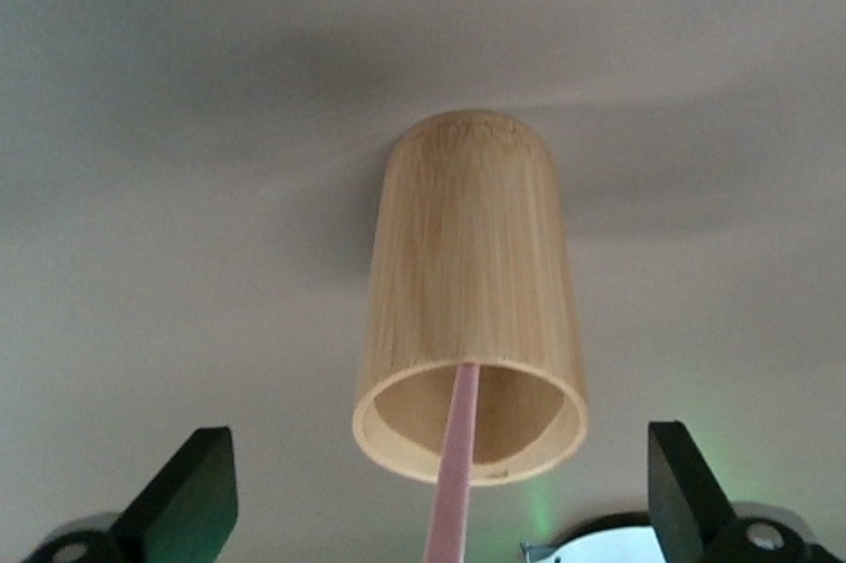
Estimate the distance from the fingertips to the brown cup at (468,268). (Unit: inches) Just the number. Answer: 3.1
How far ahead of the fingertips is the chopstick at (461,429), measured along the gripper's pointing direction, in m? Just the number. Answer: 0.016
